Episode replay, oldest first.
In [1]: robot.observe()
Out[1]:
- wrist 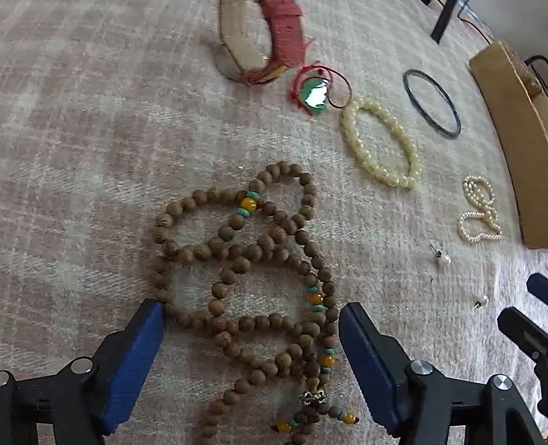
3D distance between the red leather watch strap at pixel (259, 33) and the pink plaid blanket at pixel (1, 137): 0.162 metres
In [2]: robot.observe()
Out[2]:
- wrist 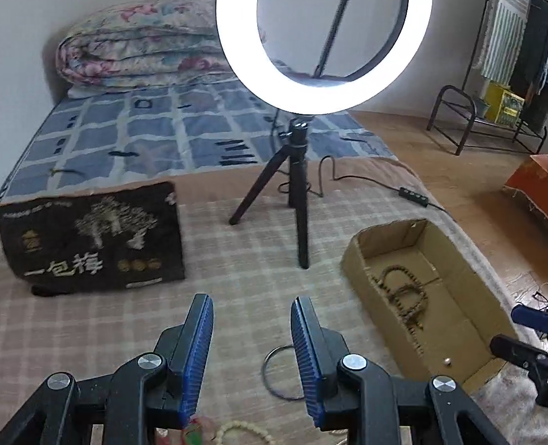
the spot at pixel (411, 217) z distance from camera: 0.560 metres
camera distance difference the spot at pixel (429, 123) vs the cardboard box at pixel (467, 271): 1.454 metres
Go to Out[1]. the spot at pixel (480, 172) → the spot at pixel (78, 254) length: 0.297 metres
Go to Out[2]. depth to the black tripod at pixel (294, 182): 0.397 metres
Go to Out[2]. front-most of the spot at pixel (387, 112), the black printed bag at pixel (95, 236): the black printed bag at pixel (95, 236)
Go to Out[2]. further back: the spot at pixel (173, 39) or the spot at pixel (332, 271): the spot at pixel (173, 39)
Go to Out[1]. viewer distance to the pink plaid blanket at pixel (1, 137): 0.096 metres
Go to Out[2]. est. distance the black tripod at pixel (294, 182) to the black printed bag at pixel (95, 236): 0.256 metres
